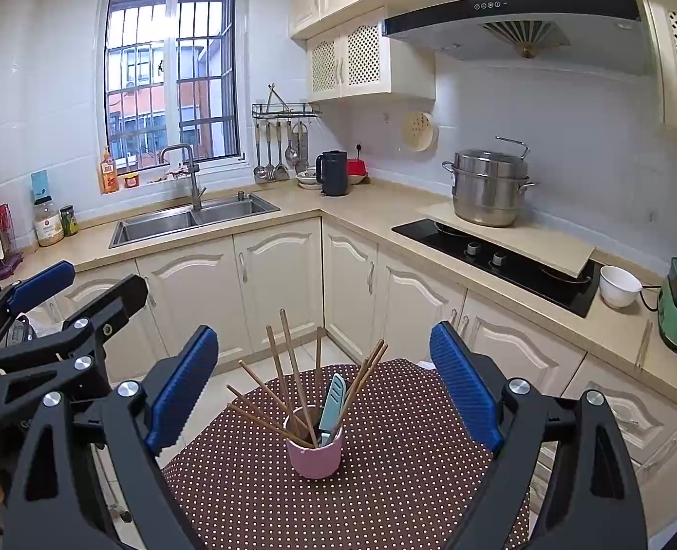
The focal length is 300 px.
Q: The L-shaped kitchen counter seen at (371, 208) closer than 2 m to the lens?
A: Yes
Q: the spot at (280, 129) or the spot at (439, 178) nearer to camera
A: The spot at (439, 178)
Q: How far do you reckon the L-shaped kitchen counter seen at (371, 208) is from the kettle seen at (334, 173)?
A: 0.31 m
